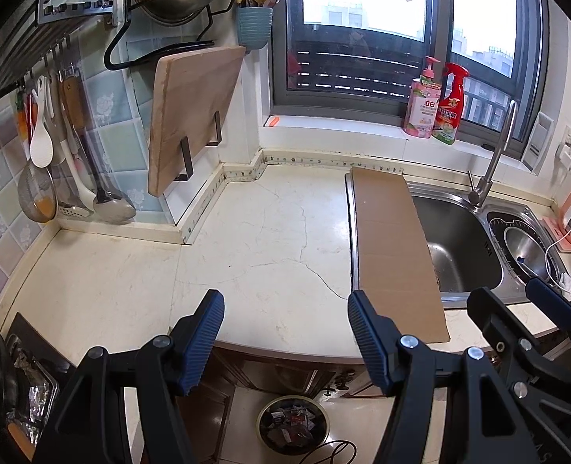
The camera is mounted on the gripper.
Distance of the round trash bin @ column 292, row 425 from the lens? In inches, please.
It's about 27.7 in away.
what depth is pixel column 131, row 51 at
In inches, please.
Depth: 9.3 in.
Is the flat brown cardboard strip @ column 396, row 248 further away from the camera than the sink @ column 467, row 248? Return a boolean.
false
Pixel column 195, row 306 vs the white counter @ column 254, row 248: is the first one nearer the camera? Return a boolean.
true
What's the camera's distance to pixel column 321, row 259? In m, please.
I'd say 0.454 m.
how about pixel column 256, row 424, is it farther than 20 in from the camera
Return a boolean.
true
